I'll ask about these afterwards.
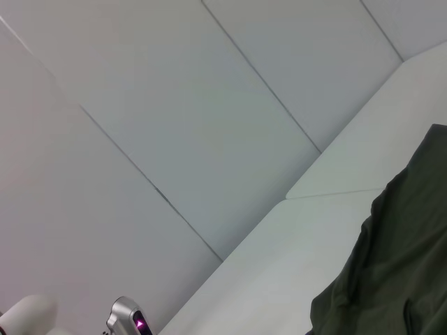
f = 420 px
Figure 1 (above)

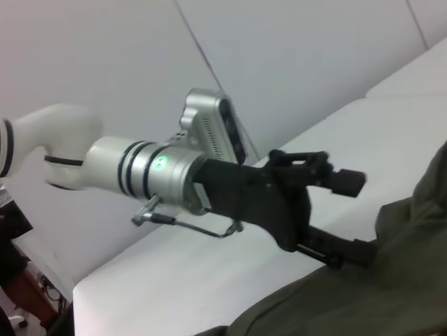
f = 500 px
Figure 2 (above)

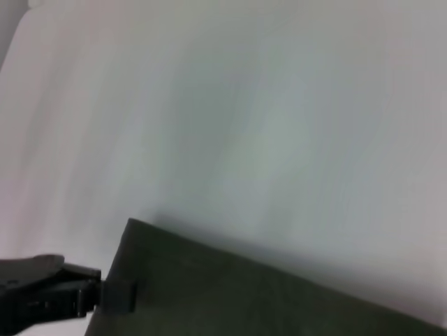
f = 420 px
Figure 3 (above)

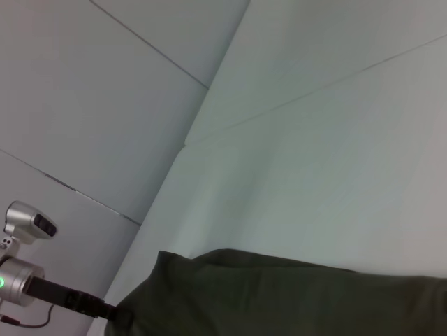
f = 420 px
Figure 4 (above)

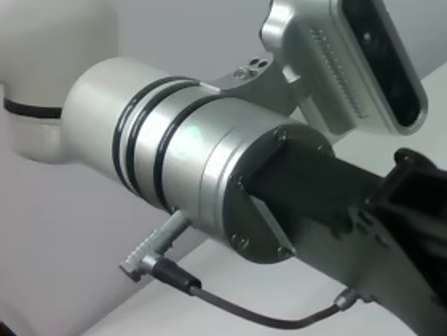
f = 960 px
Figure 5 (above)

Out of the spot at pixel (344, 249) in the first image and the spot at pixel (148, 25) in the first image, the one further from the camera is the spot at pixel (148, 25) in the first image.
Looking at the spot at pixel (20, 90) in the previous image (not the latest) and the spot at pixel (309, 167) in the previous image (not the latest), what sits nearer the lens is the spot at pixel (309, 167) in the previous image (not the latest).
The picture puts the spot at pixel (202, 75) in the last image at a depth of ninety-three centimetres.
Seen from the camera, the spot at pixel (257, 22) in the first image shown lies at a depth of one hundred thirteen centimetres.
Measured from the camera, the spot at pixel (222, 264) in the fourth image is fifty-six centimetres away.
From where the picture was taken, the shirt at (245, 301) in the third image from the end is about twenty-six centimetres away.
